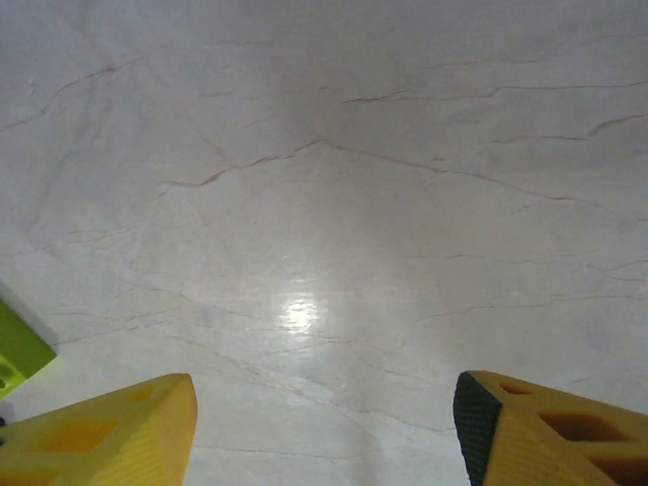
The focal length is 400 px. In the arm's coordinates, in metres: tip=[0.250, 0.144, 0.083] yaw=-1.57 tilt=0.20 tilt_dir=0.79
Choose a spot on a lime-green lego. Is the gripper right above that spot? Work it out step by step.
Lime-green lego: at (25, 353)
Going straight down, the gripper lands at: (349, 274)
Error right in the image: about -0.156 m
Error up in the image: about -0.046 m
Image right, in the arm's axes = (cos(yaw), sin(yaw)) = (cos(-1.57), sin(-1.57)) = (0.001, -1.000)
Image up, in the arm's axes = (-sin(yaw), cos(yaw)) = (1.000, 0.001)
Move = error right * image right + error up * image up = -0.156 * (0.001, -1.000) + (-0.046) * (1.000, 0.001) = (-0.046, 0.156) m
Target = tip + move = (0.250, 0.144) + (-0.046, 0.156) = (0.204, 0.300) m
Length of the move = sqrt((-0.046)^2 + 0.156^2) = 0.163 m
Lined up (within 0.02 m)? 0.163 >= 0.02, so no
